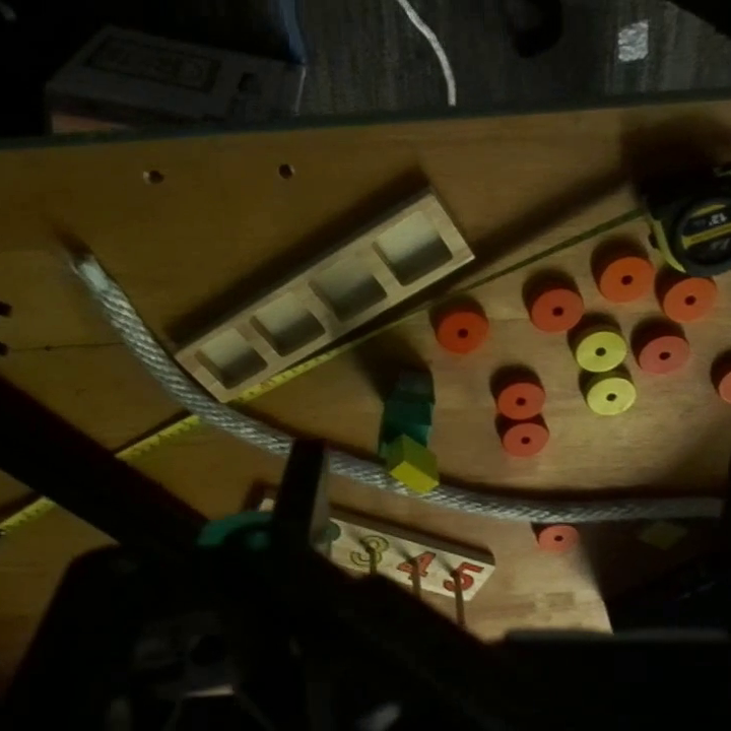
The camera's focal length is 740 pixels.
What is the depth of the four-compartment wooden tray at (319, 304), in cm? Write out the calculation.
Physical size: about 5.6 cm
Edge pixels: (303, 269), (344, 336)
Size in pixels = sqrt((344 - 303)^2 + (336 - 269)^2) = 79 px
Distance from the camera = focal length * physical size / size in pixels = 740 * 5.6 / 79 = 52.5 cm
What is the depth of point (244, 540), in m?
0.114
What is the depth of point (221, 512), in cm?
64.3
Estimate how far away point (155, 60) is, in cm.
120.7
